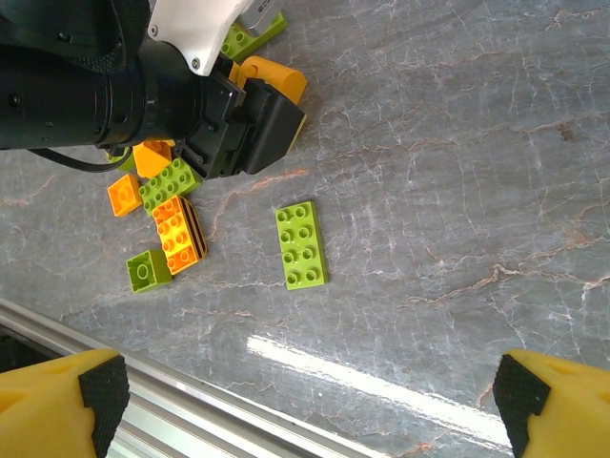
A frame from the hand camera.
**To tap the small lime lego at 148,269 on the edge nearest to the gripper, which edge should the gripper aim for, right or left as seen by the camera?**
Right.

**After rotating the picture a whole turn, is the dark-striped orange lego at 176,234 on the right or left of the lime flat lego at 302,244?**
Left.

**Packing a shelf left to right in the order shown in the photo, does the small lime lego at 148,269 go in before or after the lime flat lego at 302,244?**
Before.

